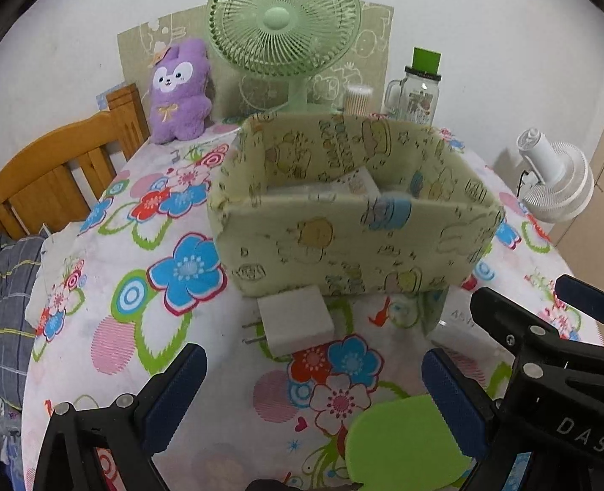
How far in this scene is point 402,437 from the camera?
12.3 centimetres

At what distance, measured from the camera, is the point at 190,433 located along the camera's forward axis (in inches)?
5.16

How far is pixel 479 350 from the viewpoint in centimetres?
14.9

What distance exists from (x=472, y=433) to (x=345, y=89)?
1.847 feet

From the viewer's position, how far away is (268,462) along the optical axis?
121 millimetres

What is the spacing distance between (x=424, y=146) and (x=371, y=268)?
168 millimetres

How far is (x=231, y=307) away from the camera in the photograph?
20.2cm

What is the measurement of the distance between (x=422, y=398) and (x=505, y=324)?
0.096 meters

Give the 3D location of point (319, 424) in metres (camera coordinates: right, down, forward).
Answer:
(0.010, 0.115, 0.139)

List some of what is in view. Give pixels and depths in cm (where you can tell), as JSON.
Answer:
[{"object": "green desk fan", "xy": [284, 23]}, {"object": "white plug charger", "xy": [295, 321], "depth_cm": 16.7}, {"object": "purple plush", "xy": [179, 90], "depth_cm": 38.5}, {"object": "yellow-green fabric box", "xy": [352, 247], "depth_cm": 15.5}, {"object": "wooden chair", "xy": [56, 162]}]

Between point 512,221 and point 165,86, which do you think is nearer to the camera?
point 512,221

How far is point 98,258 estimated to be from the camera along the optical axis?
24.3 centimetres

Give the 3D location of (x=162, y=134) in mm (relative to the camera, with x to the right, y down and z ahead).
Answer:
(-276, -228, 432)

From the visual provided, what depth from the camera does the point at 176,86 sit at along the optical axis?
381mm

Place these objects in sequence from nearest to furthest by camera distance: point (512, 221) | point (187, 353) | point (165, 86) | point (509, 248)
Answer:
point (187, 353), point (509, 248), point (512, 221), point (165, 86)

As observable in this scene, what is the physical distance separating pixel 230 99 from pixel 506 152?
2.734ft

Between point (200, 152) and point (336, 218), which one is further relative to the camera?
point (200, 152)

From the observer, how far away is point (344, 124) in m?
0.243
